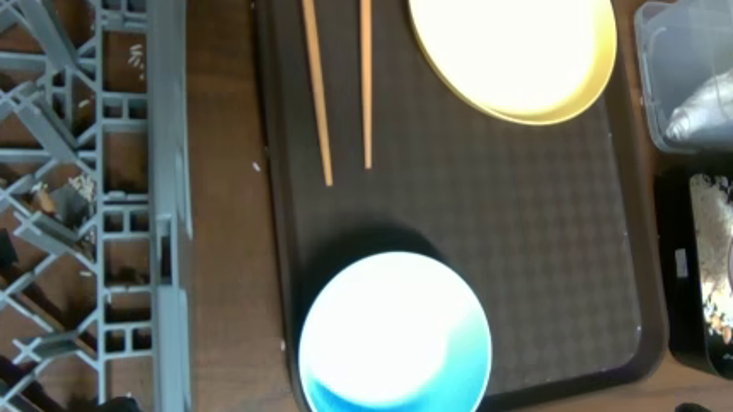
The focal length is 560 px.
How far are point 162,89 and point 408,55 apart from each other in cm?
20.3

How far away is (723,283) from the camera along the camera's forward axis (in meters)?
0.462

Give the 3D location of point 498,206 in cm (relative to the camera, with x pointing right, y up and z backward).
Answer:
(10.0, -0.1, -41.1)

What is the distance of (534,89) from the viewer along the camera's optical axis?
43.6cm

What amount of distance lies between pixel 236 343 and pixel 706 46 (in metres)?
0.412

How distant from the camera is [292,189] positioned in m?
0.369

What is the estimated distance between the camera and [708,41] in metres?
0.417

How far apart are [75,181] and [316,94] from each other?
155 mm

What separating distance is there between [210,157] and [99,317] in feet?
0.377

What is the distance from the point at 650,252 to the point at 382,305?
241 mm

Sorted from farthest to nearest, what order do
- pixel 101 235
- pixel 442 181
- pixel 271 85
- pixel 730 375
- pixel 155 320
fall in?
1. pixel 730 375
2. pixel 442 181
3. pixel 271 85
4. pixel 101 235
5. pixel 155 320

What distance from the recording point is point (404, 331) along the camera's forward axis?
36.4cm

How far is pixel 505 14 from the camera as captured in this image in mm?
442

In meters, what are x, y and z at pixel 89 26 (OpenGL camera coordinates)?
(-0.164, 0.106, -0.346)

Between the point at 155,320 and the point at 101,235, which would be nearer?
the point at 155,320

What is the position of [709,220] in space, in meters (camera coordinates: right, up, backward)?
(0.306, -0.012, -0.470)

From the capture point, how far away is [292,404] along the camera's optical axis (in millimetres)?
346

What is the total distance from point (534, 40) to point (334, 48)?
0.548 ft

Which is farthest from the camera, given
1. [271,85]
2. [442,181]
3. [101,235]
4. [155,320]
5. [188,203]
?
[442,181]

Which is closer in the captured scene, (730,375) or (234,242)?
(234,242)

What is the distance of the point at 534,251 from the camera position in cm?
41.4

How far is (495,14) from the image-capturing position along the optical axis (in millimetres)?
439

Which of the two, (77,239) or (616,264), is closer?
(77,239)
